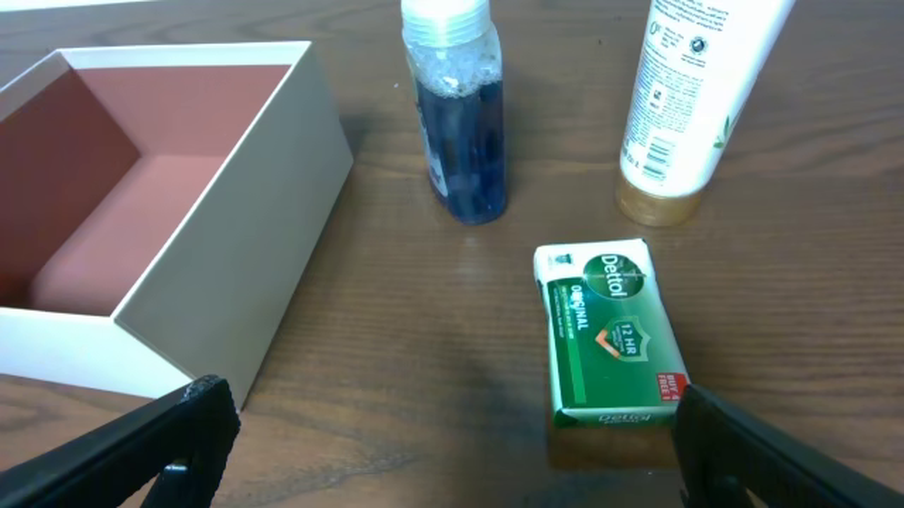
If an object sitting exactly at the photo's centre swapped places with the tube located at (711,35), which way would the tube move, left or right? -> Left.
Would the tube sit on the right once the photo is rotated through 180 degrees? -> No.
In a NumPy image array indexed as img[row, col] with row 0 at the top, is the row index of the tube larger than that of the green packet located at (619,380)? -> No.
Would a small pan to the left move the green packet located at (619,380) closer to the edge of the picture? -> Yes.
